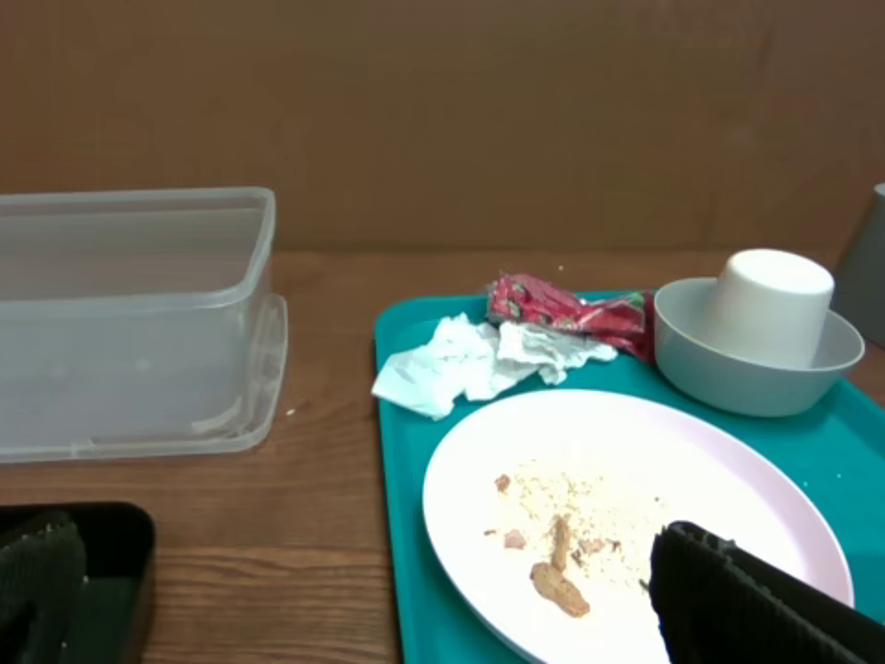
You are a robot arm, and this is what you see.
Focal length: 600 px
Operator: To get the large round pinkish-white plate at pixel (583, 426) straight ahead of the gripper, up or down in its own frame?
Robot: In the gripper frame, the vertical direction toward the large round pinkish-white plate at pixel (583, 426) is down.
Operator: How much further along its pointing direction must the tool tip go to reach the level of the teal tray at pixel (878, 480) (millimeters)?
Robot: The teal tray at pixel (878, 480) is 190 mm ahead.
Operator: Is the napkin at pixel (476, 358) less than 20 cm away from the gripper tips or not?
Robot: Nope.
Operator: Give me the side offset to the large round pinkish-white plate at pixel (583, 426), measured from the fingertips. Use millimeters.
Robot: 123 mm right, roughly.
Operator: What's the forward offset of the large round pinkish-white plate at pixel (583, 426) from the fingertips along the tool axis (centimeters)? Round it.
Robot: About 22 cm along the axis.
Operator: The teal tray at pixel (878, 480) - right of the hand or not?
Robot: Yep.
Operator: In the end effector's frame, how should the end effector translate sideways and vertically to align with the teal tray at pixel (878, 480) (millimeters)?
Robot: The sideways and vertical offset from the gripper's axis to the teal tray at pixel (878, 480) is 282 mm right and 145 mm down.
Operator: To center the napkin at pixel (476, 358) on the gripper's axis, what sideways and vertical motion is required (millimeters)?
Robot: To center the napkin at pixel (476, 358) on the tool axis, the gripper moves 71 mm right and 120 mm down.
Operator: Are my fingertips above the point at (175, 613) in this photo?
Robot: Yep.
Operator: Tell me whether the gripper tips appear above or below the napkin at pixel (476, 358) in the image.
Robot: The gripper tips appear below the napkin at pixel (476, 358) in the image.
